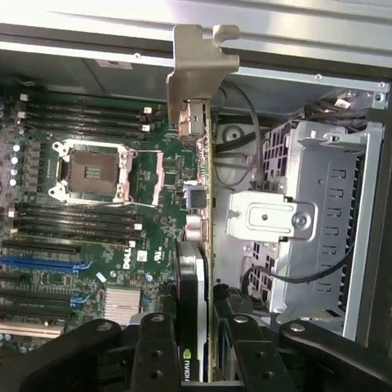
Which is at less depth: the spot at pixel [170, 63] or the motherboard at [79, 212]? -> the spot at pixel [170, 63]
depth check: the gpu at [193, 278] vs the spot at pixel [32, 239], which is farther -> the spot at pixel [32, 239]
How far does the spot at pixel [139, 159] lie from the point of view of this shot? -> 0.385 m
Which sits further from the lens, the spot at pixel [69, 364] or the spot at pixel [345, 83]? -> the spot at pixel [345, 83]
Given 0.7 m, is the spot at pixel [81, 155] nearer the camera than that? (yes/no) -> yes
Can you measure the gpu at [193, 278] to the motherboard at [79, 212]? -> 0.281 m
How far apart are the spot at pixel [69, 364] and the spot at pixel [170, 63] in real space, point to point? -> 0.215 m
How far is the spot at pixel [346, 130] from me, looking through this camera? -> 0.308 m
